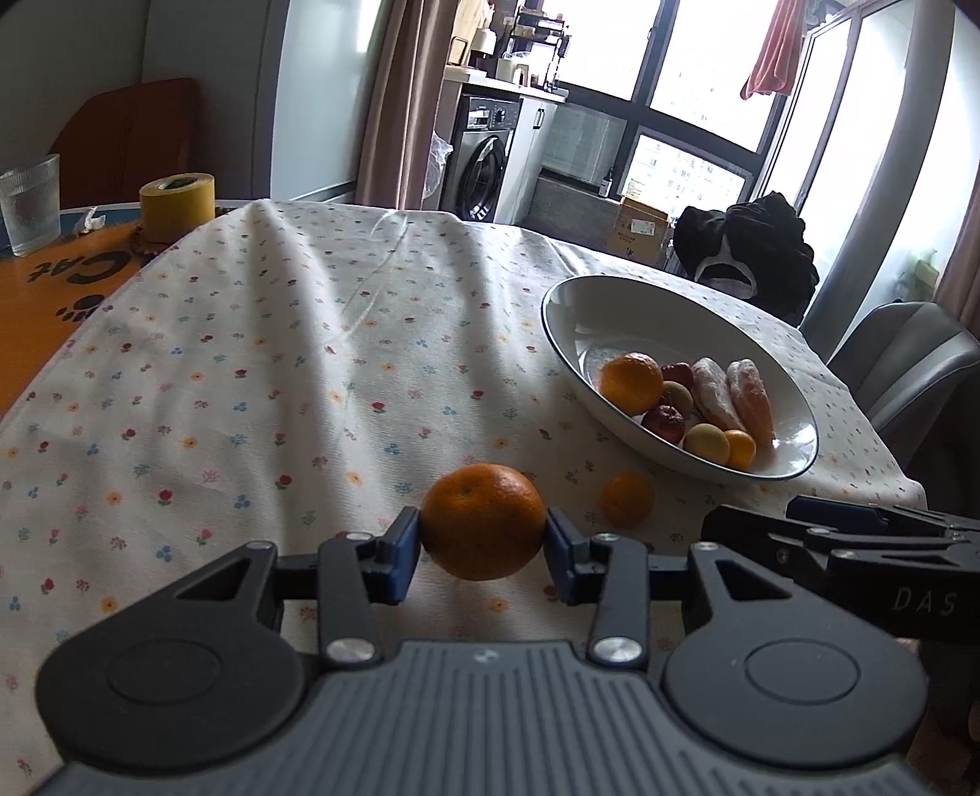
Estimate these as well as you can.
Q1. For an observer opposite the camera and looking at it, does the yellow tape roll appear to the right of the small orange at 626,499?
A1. yes

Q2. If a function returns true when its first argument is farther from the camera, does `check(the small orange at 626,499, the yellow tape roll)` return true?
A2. no

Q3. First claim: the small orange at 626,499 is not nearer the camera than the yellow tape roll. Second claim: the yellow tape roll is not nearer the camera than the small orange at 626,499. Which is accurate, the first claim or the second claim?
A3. the second claim

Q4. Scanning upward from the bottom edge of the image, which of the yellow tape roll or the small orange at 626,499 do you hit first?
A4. the small orange

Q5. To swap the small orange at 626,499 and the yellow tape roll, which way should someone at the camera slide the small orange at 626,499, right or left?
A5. left

